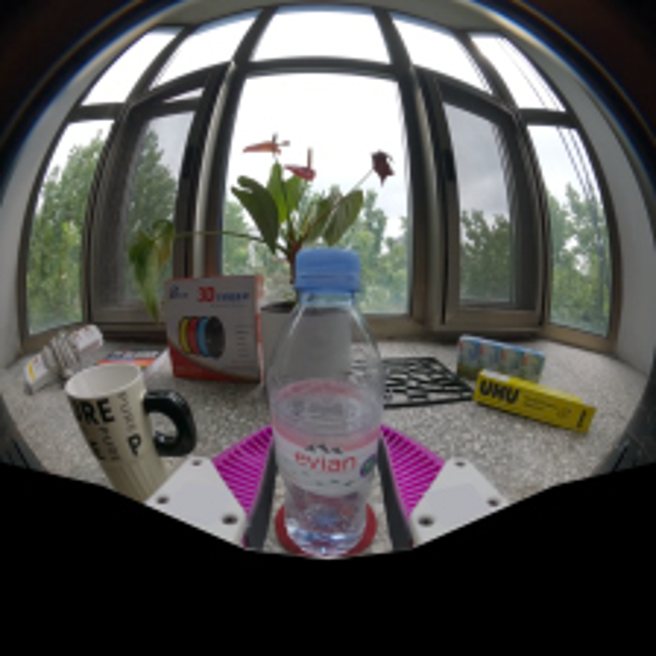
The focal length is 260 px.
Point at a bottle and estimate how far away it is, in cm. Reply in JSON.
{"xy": [326, 376], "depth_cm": 10.9}
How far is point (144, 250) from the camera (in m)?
0.388
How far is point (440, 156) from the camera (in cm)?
62.1
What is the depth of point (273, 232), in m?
0.390
